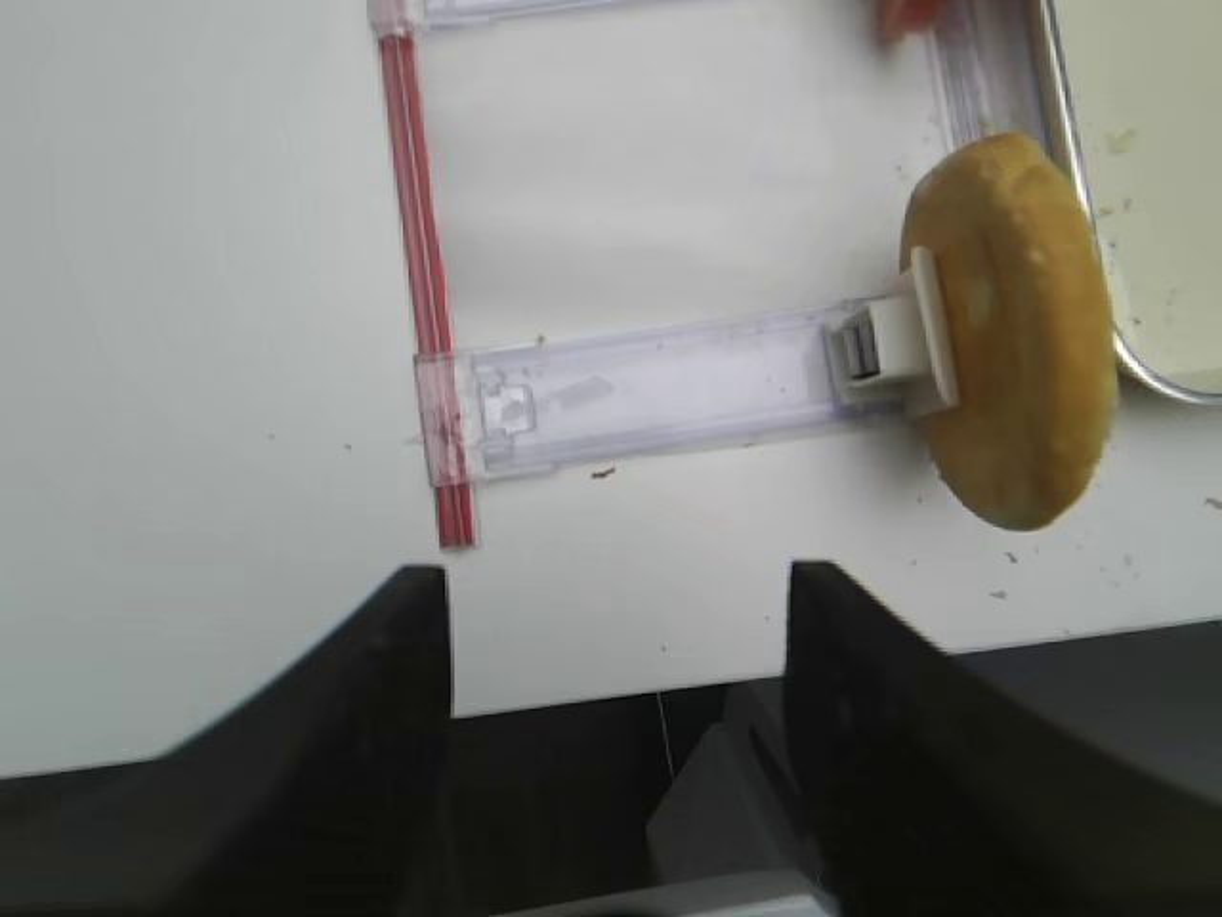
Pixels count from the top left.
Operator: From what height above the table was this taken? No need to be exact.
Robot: 11 inches
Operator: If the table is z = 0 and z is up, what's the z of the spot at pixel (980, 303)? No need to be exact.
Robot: 3 inches
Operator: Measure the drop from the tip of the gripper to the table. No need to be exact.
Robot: 6 inches
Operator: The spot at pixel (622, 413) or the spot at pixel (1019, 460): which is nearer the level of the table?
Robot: the spot at pixel (622, 413)
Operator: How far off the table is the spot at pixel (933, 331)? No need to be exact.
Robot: 2 inches
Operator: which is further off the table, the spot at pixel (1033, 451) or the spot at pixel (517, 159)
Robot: the spot at pixel (1033, 451)
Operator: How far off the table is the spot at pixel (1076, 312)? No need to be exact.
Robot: 4 inches
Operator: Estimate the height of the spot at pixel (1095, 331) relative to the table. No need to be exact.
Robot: 4 inches
